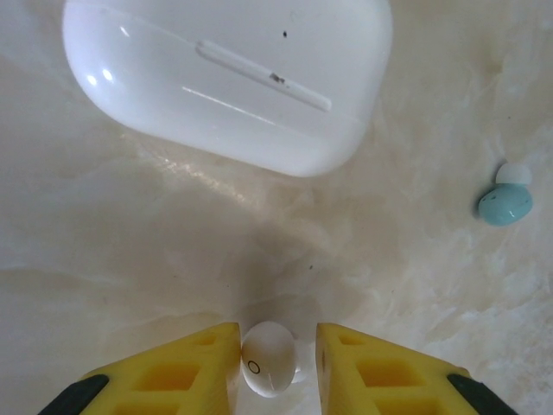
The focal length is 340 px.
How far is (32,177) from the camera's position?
0.06m

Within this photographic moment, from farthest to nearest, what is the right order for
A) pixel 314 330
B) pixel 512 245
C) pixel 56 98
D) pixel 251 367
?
1. pixel 512 245
2. pixel 314 330
3. pixel 251 367
4. pixel 56 98

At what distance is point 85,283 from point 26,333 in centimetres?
1.5

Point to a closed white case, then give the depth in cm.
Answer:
(229, 78), 5.4 cm

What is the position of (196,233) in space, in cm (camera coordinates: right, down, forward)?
(-2.0, 0.5, 8.3)

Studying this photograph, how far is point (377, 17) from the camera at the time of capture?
0.214 ft

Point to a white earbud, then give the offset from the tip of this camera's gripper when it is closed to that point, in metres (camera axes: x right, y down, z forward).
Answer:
[268,370], offset (-0.003, 0.007, -0.002)

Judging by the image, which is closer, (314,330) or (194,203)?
(194,203)

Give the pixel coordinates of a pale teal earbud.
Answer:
(506, 203)

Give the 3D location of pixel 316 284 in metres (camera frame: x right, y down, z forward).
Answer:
(0.013, 0.023, 0.109)

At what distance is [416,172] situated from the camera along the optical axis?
0.12m

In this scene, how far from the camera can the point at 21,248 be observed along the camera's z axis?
2.58 inches

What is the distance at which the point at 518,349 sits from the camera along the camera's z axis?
22.1 cm

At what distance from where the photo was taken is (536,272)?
195mm

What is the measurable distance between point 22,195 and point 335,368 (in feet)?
0.23

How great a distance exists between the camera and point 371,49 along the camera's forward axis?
0.07 meters

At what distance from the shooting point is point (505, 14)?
114 millimetres

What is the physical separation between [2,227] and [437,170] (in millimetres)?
125

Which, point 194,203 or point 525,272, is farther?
point 525,272

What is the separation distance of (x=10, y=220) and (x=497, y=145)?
0.522 ft
